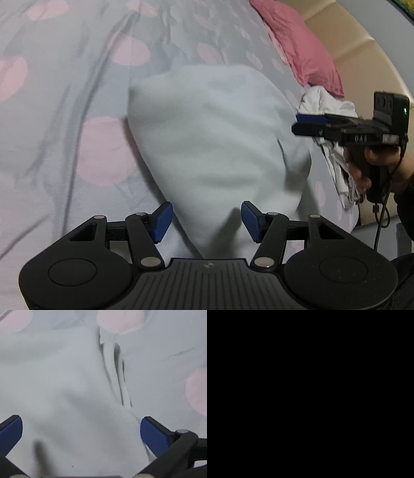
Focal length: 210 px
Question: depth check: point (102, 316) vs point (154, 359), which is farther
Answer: Point (102, 316).

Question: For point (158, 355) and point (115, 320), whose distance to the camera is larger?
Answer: Point (115, 320).

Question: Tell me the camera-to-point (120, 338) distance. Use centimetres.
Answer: Approx. 27.5 centimetres.

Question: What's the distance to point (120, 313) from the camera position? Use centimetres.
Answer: Approx. 29.8 centimetres.

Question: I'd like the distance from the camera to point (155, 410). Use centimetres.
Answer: Approx. 22.2 centimetres.

